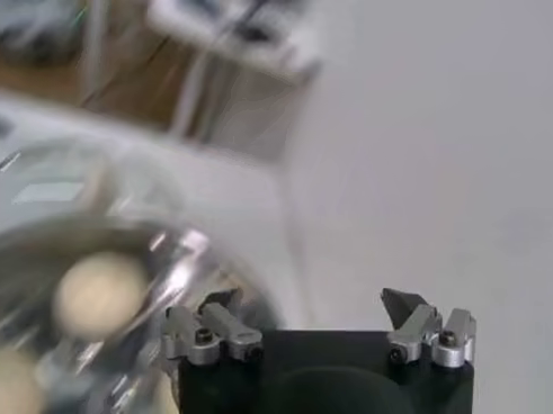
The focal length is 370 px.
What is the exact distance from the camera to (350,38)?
0.732 metres

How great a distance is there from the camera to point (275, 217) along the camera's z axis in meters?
0.750

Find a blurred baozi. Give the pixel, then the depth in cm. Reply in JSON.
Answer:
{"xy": [100, 295], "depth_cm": 36.4}

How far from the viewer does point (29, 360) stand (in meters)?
0.324

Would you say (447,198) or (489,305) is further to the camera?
(447,198)

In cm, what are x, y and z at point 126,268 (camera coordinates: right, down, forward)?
(-15.3, 6.3, 38.6)

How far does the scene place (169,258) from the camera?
1.310ft

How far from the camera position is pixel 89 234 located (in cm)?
37.0

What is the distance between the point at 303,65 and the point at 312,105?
0.087m

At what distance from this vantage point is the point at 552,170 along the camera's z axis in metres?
0.309

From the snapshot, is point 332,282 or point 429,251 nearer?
point 429,251

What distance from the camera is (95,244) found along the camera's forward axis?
378mm

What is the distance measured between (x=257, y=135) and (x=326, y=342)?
1060 millimetres

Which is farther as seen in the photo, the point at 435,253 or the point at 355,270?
the point at 355,270

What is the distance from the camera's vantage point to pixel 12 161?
598 mm

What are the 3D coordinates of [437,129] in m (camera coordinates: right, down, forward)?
(0.204, -0.098, 0.456)

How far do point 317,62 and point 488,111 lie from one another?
48.3 centimetres

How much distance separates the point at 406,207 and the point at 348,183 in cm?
16.0
